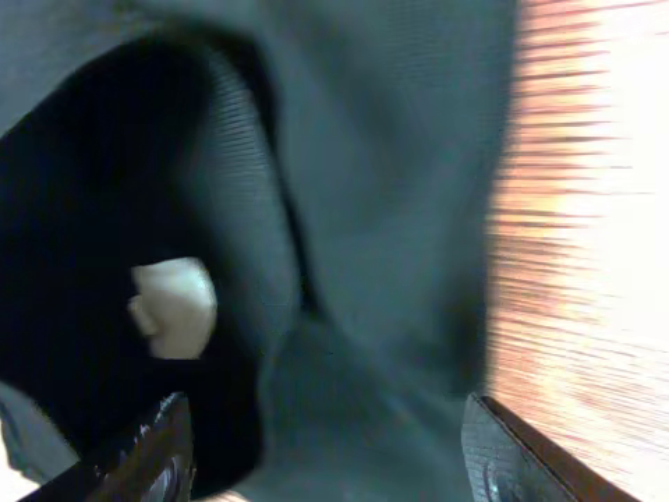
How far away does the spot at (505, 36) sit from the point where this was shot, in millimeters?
Approximately 94 mm
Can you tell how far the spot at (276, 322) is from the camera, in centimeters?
Approximately 14.2 cm
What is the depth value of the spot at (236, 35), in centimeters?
Approximately 11.3 cm
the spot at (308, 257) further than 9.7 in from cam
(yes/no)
No
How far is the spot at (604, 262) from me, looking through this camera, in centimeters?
Approximately 9.9 cm
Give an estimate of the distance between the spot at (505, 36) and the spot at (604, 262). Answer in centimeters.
Approximately 5.3 cm
